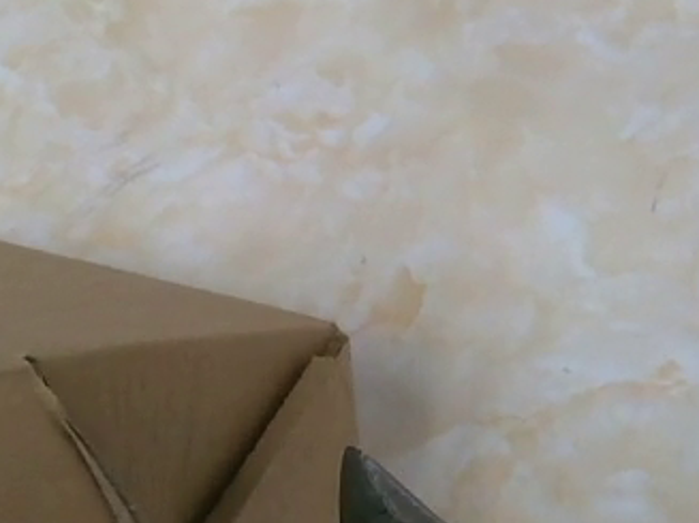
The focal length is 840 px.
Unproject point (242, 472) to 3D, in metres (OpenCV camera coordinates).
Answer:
(-0.022, 0.043, 0.167)

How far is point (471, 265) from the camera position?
0.869 ft

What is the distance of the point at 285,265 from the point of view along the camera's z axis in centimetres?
27.7

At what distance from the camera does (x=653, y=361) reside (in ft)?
0.79

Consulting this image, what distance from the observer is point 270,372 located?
0.573ft

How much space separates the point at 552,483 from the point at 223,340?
4.66 inches

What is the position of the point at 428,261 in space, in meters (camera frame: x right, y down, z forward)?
(0.024, 0.001, 0.268)

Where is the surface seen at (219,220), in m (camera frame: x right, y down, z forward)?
(-0.045, -0.014, 0.290)

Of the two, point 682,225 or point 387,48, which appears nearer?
point 682,225

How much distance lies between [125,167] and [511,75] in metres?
0.14

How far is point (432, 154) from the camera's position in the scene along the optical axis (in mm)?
285

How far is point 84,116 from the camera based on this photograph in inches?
12.74

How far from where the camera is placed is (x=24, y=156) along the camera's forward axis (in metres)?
0.32

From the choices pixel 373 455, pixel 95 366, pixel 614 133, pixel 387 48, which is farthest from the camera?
pixel 387 48

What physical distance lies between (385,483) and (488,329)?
134mm

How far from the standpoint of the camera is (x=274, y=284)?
0.28 meters

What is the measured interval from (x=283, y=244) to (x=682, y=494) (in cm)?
14.0

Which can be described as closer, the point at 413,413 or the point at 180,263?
the point at 413,413

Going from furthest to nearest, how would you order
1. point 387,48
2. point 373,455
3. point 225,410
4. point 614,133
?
point 387,48
point 614,133
point 373,455
point 225,410

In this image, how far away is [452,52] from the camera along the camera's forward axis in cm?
30.2

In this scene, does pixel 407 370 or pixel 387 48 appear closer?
pixel 407 370

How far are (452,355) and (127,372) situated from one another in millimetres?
141

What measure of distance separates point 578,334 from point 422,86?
0.336ft
